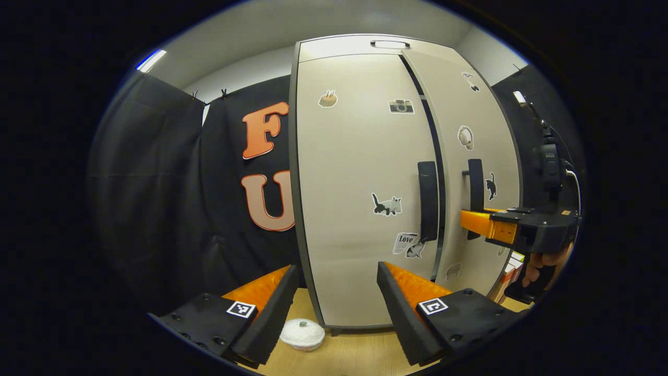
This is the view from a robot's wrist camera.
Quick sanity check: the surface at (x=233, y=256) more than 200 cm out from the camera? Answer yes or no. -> No
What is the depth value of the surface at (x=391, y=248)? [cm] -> 28.2 cm
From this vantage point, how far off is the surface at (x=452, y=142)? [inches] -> 9.7 in
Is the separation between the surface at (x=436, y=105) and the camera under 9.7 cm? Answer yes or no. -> No
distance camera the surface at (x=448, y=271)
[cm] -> 26.1 cm
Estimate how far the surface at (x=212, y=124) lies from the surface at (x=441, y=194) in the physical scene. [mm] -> 1078 mm
